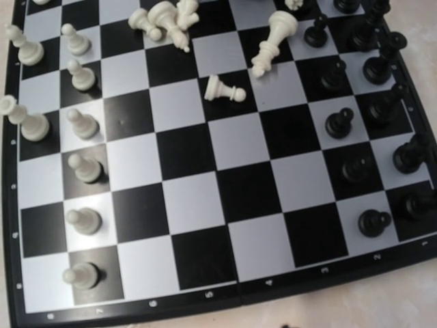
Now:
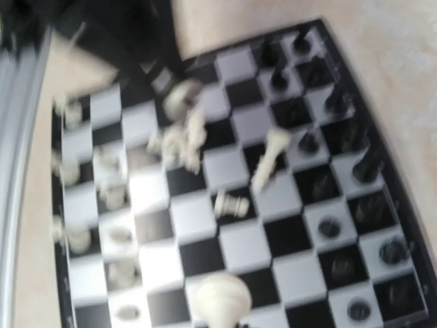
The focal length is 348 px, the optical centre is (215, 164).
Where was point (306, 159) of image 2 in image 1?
[312, 53]
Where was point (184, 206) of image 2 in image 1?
[166, 92]
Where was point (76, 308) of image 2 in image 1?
[23, 211]
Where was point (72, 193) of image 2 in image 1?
[30, 75]
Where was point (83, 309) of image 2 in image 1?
[32, 211]
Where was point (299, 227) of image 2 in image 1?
[303, 122]
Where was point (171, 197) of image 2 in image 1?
[152, 81]
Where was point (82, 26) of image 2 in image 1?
out of view
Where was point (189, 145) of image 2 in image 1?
[178, 25]
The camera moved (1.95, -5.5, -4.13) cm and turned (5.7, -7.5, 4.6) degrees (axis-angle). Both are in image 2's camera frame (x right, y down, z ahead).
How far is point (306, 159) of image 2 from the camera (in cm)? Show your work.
Same point in image 1: (312, 53)
Lens distortion: too large to triangulate
Depth by eye ≈ 25.9 cm
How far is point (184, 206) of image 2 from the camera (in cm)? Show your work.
Same point in image 1: (166, 92)
Lens distortion: small
Without the rotation = (166, 92) rotated by (-5.7, 7.5, -4.6) degrees = (208, 130)
Shift in y = 130 - 206 = -76 px
Pixels from centre = 130 - 164 = -34 px
Depth = (focal length · move down - pixels from centre · move ahead) / shift = (348 · (-5.5) - (-34) · (-4.13)) / (-76) = (-1914 - 140.42) / (-76) = -2054.42 / (-76) = 27.0 cm
